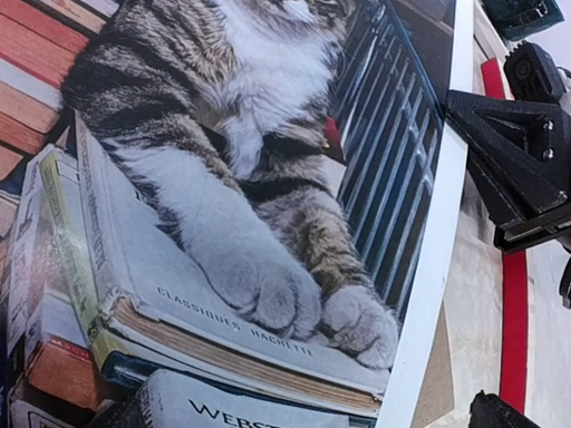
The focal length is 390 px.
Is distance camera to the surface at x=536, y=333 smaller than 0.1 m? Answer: no
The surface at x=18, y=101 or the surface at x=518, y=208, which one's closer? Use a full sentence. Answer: In the comparison between the surface at x=518, y=208 and the surface at x=18, y=101, the closer to the camera is the surface at x=18, y=101.
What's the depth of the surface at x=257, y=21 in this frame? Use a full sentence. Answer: The distance from the camera to the surface at x=257, y=21 is 0.166 m.
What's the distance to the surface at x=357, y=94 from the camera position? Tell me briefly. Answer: The depth of the surface at x=357, y=94 is 0.184 m.
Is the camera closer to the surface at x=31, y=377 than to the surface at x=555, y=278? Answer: yes
